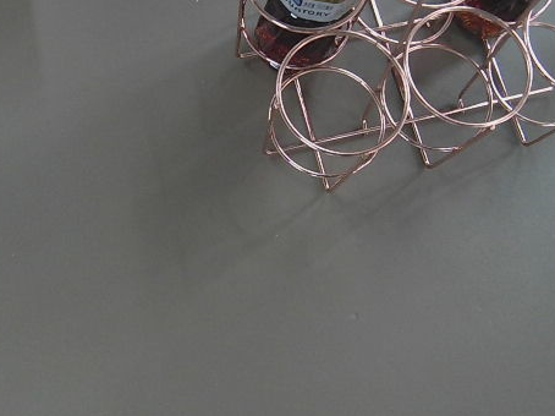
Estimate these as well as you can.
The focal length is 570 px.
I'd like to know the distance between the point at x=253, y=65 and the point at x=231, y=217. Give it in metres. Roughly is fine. 0.13 metres
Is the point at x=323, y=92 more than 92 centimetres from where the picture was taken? no
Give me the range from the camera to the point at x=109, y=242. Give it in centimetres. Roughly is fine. 44 centimetres
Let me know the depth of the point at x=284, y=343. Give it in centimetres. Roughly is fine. 44 centimetres
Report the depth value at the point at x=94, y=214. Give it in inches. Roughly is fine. 17 inches
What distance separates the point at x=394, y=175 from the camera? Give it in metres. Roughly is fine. 0.48 metres
